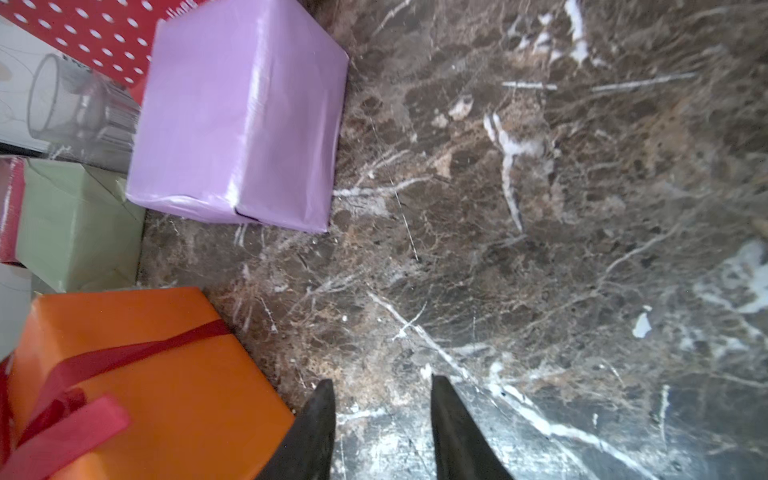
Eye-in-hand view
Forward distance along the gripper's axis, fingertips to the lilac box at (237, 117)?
10.3 cm more.
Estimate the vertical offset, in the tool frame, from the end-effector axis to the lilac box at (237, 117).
Move 7.7 cm up.
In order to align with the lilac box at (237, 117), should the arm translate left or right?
For the lilac box at (237, 117), it's left.
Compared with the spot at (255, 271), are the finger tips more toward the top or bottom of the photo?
The finger tips are closer to the bottom edge than the spot at (255, 271).
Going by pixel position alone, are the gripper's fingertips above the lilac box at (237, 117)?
No.
